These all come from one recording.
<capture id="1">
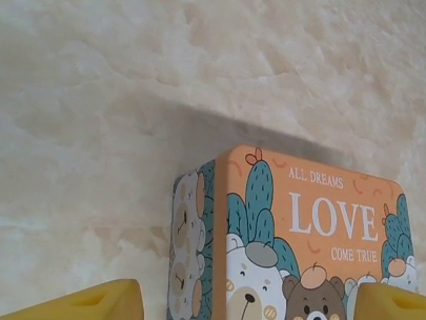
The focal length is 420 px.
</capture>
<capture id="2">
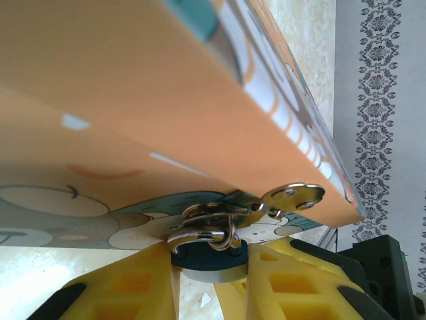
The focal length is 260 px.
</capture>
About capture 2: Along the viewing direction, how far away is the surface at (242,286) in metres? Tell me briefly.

Somewhere near 0.115 metres.

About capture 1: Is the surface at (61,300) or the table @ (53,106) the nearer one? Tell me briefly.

I'd say the surface at (61,300).

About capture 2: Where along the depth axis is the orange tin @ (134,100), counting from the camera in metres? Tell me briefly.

The orange tin @ (134,100) sits about 0.033 metres away.

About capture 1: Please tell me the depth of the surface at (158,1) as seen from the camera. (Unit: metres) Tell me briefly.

0.333 metres from the camera.

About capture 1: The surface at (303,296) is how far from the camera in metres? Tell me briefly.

0.240 metres.

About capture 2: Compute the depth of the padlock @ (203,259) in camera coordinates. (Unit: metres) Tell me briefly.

Maybe 0.081 metres.

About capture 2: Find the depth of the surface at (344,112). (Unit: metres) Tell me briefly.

It's about 0.606 metres away.

